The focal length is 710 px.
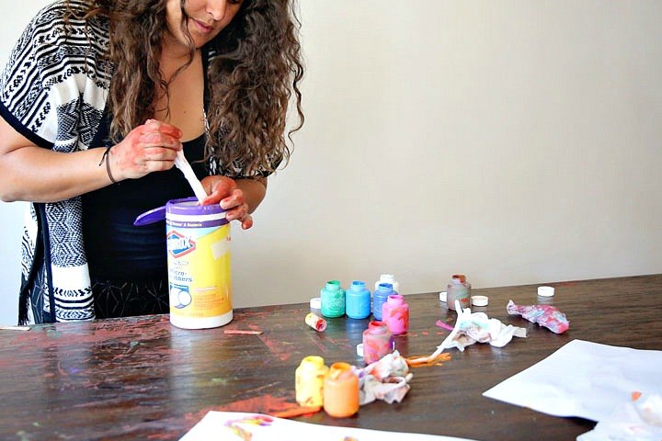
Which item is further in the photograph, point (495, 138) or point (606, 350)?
point (495, 138)

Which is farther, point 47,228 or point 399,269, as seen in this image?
point 399,269

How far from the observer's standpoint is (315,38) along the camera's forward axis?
7.15 ft

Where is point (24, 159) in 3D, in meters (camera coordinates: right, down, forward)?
(-0.57, -0.11, 1.31)

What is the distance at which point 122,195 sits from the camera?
57.6 inches

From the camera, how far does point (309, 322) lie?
1285 millimetres

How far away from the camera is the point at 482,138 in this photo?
2405mm

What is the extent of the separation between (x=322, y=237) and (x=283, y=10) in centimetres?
90

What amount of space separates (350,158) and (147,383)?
1.35 m

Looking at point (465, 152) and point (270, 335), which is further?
point (465, 152)

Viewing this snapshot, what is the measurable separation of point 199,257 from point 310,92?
111 cm

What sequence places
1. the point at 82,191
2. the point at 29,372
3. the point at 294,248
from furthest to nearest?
the point at 294,248 > the point at 82,191 > the point at 29,372

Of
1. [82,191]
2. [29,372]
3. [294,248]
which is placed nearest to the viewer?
[29,372]

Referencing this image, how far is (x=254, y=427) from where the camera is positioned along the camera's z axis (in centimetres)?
92

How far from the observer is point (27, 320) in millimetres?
1525

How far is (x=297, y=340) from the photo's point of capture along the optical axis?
1.23m

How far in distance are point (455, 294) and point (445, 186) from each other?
1046 mm

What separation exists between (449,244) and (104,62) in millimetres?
1408

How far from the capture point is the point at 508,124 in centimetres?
242

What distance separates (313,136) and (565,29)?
3.14 feet

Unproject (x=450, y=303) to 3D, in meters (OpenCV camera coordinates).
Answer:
(0.24, 0.16, 1.41)

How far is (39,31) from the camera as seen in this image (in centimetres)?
133

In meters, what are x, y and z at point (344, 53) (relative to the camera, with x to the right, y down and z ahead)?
(0.04, -0.52, 2.22)
